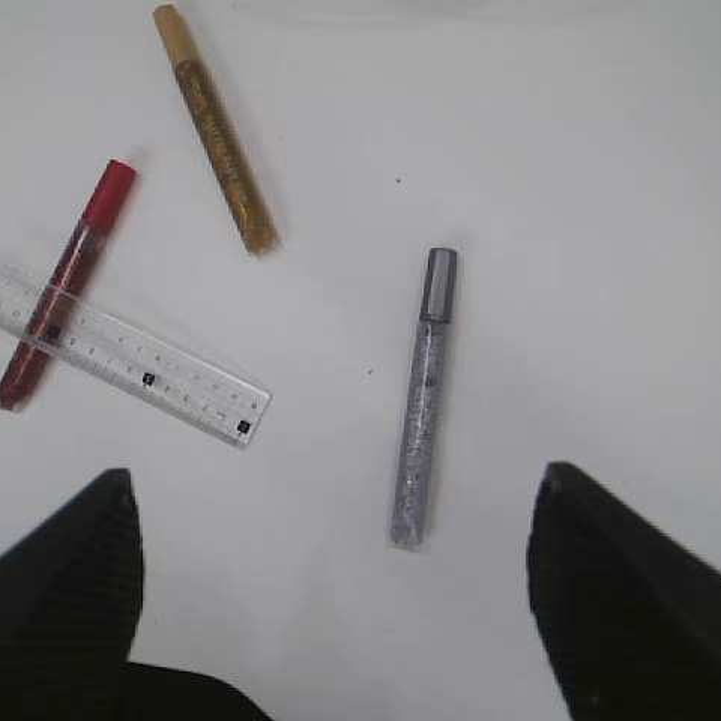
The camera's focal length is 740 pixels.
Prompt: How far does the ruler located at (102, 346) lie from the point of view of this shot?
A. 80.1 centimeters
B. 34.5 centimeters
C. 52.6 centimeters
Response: B.

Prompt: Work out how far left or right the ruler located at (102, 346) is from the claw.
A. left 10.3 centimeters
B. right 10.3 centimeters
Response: A.

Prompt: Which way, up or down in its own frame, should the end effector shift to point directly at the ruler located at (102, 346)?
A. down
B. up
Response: A.

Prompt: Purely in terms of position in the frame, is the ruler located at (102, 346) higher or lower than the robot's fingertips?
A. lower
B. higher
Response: B.

